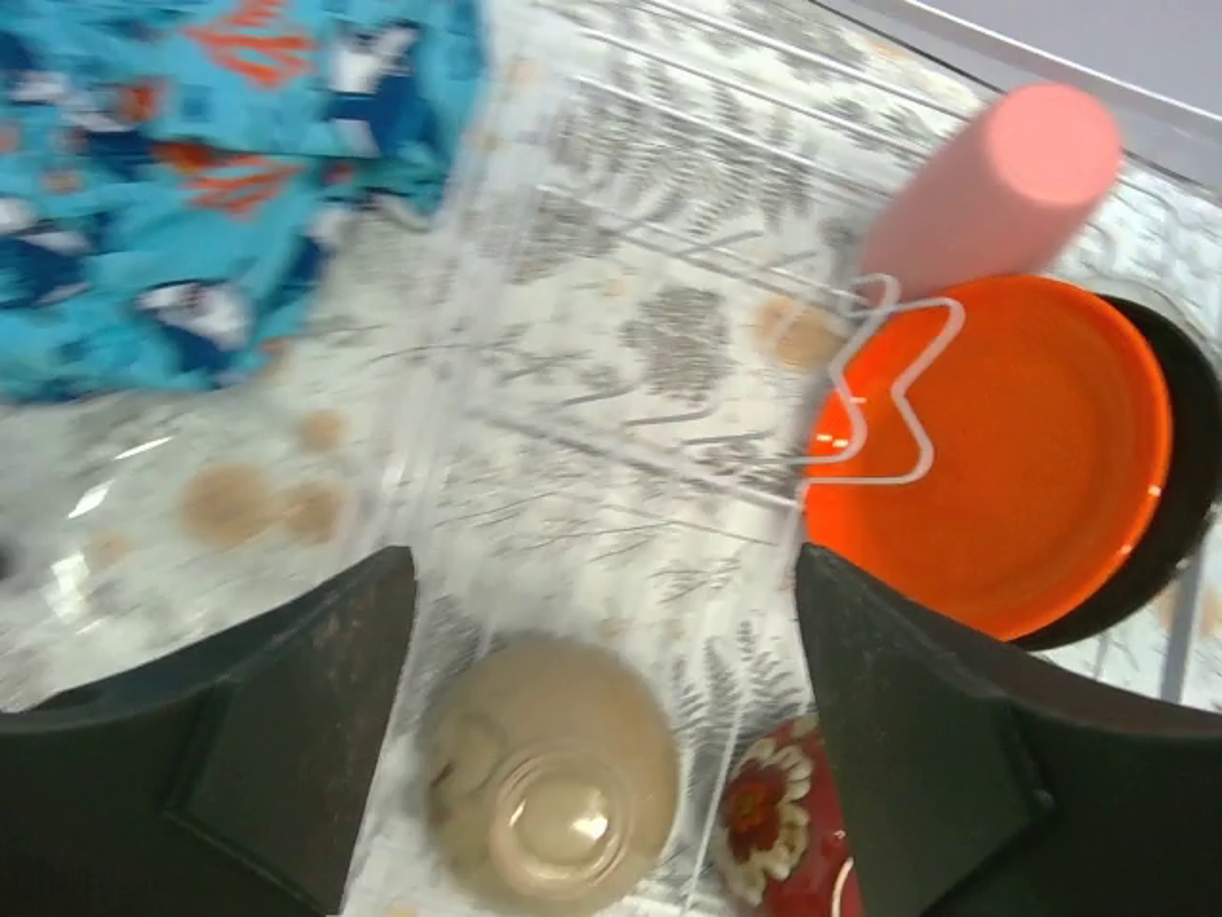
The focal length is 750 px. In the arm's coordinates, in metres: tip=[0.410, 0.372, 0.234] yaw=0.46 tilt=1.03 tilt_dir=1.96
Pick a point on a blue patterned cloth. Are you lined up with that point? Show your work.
Blue patterned cloth: at (197, 144)
Going straight down, the gripper lands at: (557, 573)
Error right in the picture: about -0.156 m
Error up in the picture: about 0.177 m
Picture right, in the arm's axes = (cos(yaw), sin(yaw)) = (cos(0.46), sin(0.46)) = (0.896, 0.444)
Picture up, in the arm's axes = (-sin(yaw), cos(yaw)) = (-0.444, 0.896)
Move = error right * picture right + error up * picture up = -0.156 * (0.896, 0.444) + 0.177 * (-0.444, 0.896) = (-0.218, 0.089) m
Goal = tip + move = (0.410, 0.372) + (-0.218, 0.089) = (0.192, 0.461) m
Length of the move = sqrt((-0.218)^2 + 0.089^2) = 0.235 m
Lined up (within 0.02 m)? 0.235 >= 0.02, so no
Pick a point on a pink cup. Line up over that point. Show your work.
Pink cup: at (1016, 182)
Going straight down, the gripper lands at: (557, 573)
Error right in the picture: about 0.158 m
Error up in the picture: about 0.139 m
Picture right, in the arm's axes = (cos(yaw), sin(yaw)) = (cos(0.46), sin(0.46)) = (0.896, 0.444)
Picture up, in the arm's axes = (-sin(yaw), cos(yaw)) = (-0.444, 0.896)
Move = error right * picture right + error up * picture up = 0.158 * (0.896, 0.444) + 0.139 * (-0.444, 0.896) = (0.080, 0.195) m
Goal = tip + move = (0.410, 0.372) + (0.080, 0.195) = (0.490, 0.567) m
Length of the move = sqrt(0.080^2 + 0.195^2) = 0.211 m
Lined up already (within 0.02 m)? 0.211 >= 0.02, so no
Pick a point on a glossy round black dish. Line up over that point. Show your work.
Glossy round black dish: at (1186, 511)
Going straight down, the gripper lands at: (557, 573)
Error right in the picture: about 0.199 m
Error up in the picture: about 0.019 m
Picture right, in the arm's axes = (cos(yaw), sin(yaw)) = (cos(0.46), sin(0.46)) = (0.896, 0.444)
Picture up, in the arm's axes = (-sin(yaw), cos(yaw)) = (-0.444, 0.896)
Move = error right * picture right + error up * picture up = 0.199 * (0.896, 0.444) + 0.019 * (-0.444, 0.896) = (0.170, 0.105) m
Goal = tip + move = (0.410, 0.372) + (0.170, 0.105) = (0.580, 0.477) m
Length of the move = sqrt(0.170^2 + 0.105^2) = 0.200 m
Lined up already (within 0.02 m)? 0.200 >= 0.02, so no
